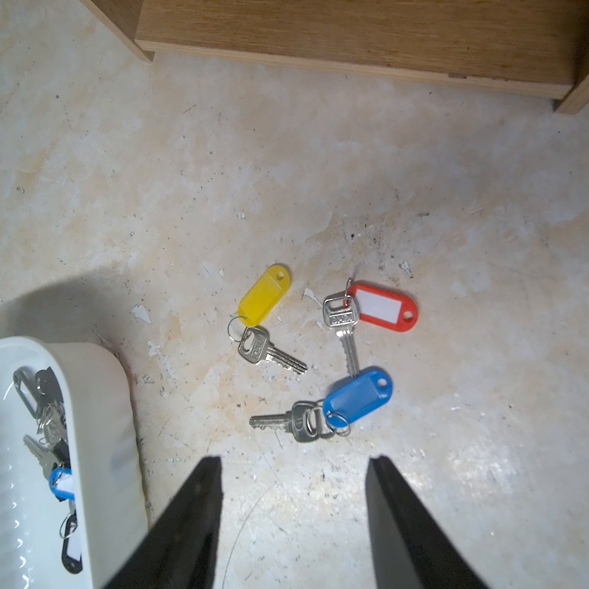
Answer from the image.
sideways offset of the yellow-tagged key seen at column 271, row 287 from fingertips ... 8 mm left.
hand lateral shift for the blue-tagged key seen at column 363, row 395 ... 53 mm right.
the red-tagged key seen at column 386, row 309 left-right relation to gripper ... Right.
